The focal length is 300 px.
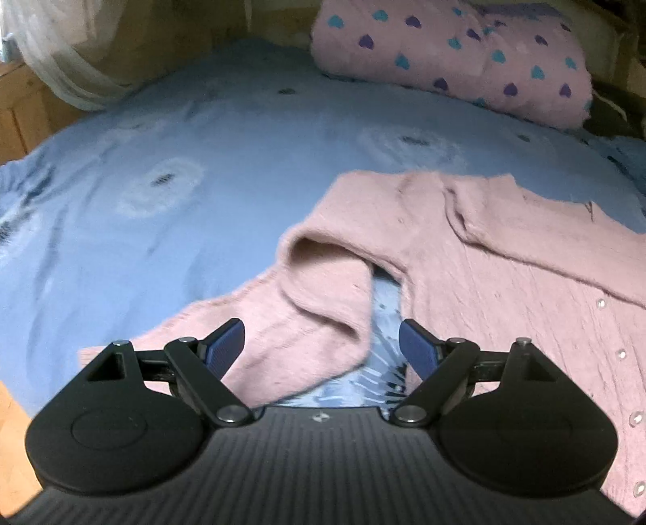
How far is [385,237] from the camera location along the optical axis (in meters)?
0.276

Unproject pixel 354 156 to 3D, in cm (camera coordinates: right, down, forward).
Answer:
(4.4, -13.7, 42.0)

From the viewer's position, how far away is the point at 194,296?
239 millimetres

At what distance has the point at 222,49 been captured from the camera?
1014 millimetres

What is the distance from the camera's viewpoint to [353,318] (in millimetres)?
205

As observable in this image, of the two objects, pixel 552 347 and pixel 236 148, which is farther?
pixel 236 148

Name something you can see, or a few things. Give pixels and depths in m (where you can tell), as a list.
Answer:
- cardigan [504,262]: 0.269 m
- white net curtain [60,59]

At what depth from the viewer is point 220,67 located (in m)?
0.837

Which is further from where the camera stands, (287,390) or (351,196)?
(351,196)

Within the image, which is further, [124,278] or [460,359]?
[124,278]

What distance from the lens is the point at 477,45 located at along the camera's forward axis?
0.610 meters

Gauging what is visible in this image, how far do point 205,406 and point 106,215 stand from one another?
39.0 centimetres

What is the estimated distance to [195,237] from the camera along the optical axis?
29.5cm

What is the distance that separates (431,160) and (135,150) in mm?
523

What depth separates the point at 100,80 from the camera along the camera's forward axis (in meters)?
0.541

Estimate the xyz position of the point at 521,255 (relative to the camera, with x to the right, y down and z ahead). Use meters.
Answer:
(0.211, 0.006, 0.270)

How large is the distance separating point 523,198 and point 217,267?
406mm

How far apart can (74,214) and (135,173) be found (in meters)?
0.121
